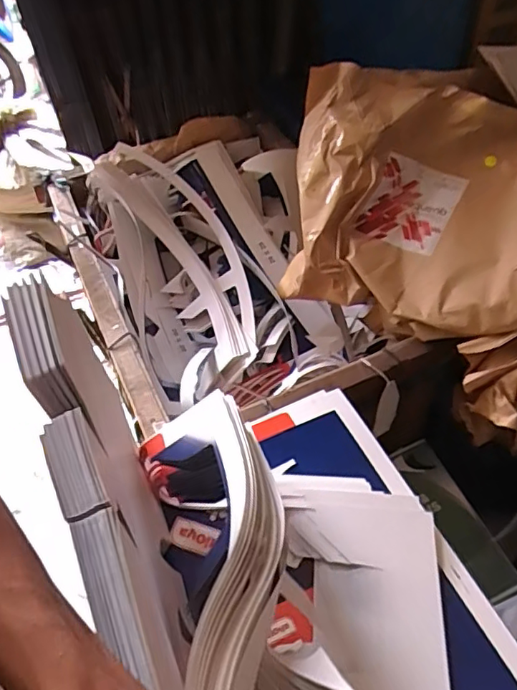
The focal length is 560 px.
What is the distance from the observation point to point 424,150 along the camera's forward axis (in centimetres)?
90.1

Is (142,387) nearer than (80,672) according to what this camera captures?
No

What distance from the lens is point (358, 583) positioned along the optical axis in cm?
63.2

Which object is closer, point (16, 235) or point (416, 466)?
point (416, 466)

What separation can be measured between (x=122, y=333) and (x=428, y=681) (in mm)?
685

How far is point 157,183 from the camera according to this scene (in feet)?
4.253

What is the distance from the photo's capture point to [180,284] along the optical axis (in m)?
1.246

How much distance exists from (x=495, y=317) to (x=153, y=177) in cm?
83.3

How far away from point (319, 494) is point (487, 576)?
48.2 cm

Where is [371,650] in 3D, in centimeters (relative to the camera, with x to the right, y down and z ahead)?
(12.0, 32.5, 59.5)

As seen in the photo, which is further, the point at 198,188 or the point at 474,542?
the point at 198,188

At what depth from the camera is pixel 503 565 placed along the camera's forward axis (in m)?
0.974

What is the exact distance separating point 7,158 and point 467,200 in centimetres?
169.6

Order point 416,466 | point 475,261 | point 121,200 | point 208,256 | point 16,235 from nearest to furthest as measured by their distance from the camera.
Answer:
point 475,261, point 416,466, point 121,200, point 208,256, point 16,235

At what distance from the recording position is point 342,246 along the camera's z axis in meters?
0.939

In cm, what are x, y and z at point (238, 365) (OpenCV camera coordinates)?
(-3.8, 3.8, 104.2)

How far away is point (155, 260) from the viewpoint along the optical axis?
1.329m

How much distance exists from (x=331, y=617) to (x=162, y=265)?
912 millimetres

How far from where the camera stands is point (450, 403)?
106.3 cm

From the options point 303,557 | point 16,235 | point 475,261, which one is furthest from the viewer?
point 16,235

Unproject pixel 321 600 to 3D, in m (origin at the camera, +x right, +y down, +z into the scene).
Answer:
(0.071, 0.287, 0.630)

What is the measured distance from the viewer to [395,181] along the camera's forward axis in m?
0.922

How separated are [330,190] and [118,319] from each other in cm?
43.4
